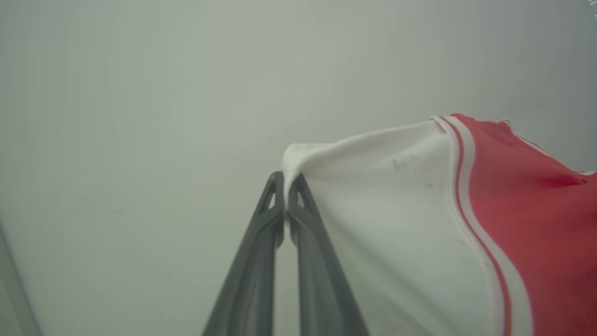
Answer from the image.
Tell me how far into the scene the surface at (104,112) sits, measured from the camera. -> 38.9 centimeters.
